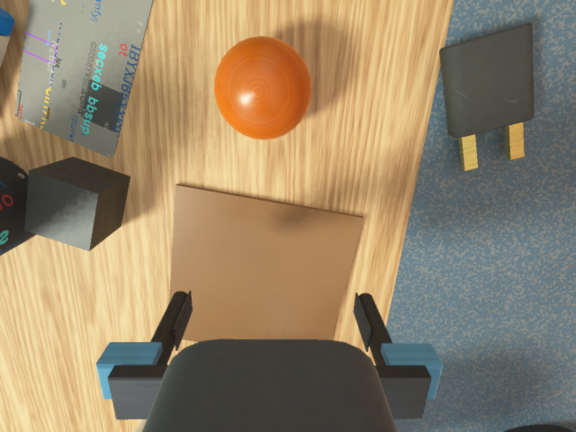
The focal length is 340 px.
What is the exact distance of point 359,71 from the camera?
167mm

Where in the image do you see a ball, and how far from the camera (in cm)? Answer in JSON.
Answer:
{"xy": [263, 87], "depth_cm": 13.2}

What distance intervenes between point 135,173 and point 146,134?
2.3 cm

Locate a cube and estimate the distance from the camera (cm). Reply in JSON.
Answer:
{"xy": [76, 202], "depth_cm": 16.3}

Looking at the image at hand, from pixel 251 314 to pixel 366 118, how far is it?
0.136 m

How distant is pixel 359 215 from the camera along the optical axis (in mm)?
194

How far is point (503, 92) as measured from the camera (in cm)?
15.5

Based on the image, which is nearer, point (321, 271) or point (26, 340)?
point (321, 271)

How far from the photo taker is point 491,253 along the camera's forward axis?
199 millimetres

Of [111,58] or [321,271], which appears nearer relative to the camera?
[111,58]

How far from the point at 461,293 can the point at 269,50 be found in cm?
17.7

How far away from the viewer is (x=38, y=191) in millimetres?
162

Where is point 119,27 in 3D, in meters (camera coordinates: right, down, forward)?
(-0.081, -0.090, 0.164)

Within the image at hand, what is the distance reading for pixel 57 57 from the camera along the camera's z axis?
0.558 ft

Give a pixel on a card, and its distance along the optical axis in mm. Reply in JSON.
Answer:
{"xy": [81, 67], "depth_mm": 172}

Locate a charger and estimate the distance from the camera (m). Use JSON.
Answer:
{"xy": [489, 89], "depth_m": 0.154}

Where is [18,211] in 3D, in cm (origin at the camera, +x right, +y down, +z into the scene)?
(-13.9, -0.2, 17.7)

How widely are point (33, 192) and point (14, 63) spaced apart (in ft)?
0.225

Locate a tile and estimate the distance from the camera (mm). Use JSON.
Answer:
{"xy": [259, 265], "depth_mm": 205}

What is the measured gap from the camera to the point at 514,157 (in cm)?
17.0

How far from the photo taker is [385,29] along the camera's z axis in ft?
0.527

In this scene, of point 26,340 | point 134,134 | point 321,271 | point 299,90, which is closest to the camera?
point 299,90
